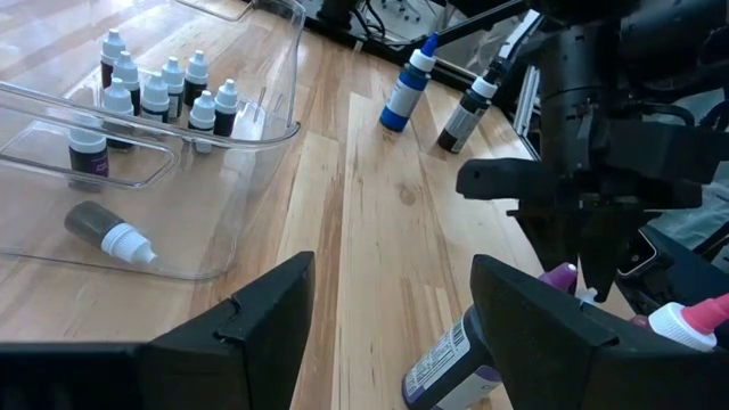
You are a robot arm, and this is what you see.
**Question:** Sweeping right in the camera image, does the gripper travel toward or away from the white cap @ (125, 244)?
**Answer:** away from

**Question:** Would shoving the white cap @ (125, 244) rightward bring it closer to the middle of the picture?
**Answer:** yes

